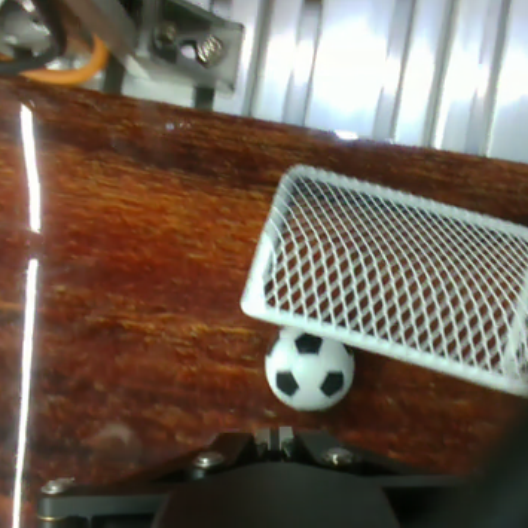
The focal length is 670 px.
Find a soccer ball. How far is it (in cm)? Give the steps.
Pixel: (308, 362)
Opposite edges: (265, 360), (349, 384)
Span in the image = √((349 − 265)² + (384 − 360)²) = 87 px
Real span ≈ 3.3 cm
Distance from the camera = focal length × real span / span in the image = 670 × 3.3 / 87 = 25.4 cm
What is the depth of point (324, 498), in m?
0.104
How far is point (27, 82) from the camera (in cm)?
28.0
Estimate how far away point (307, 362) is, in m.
0.249
